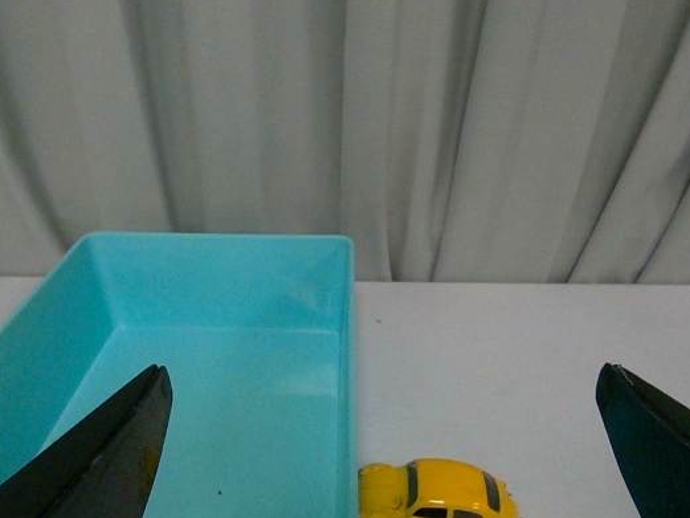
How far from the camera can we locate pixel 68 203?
533 millimetres

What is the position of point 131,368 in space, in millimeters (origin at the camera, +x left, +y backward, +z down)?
(186, -454, 96)

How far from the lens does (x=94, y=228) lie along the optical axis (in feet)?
1.795

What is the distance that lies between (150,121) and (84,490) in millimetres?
457

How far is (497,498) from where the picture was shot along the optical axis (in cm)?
32.2

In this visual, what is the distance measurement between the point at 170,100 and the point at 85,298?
193 mm

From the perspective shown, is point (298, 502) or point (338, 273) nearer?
point (298, 502)

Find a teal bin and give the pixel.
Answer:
[345, 331]

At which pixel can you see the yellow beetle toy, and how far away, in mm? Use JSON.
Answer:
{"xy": [437, 504], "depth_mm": 314}

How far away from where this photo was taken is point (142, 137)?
1.563 ft

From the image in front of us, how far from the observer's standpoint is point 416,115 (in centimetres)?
47.2

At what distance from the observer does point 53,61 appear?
453 millimetres

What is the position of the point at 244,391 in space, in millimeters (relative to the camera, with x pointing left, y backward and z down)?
(83, -433, 109)

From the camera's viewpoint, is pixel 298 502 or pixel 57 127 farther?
pixel 57 127

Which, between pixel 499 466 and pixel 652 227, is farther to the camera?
pixel 652 227

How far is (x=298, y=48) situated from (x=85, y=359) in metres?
0.320

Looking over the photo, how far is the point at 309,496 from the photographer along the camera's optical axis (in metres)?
0.352

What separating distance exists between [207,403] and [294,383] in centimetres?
7.3

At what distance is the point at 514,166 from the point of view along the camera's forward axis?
496mm
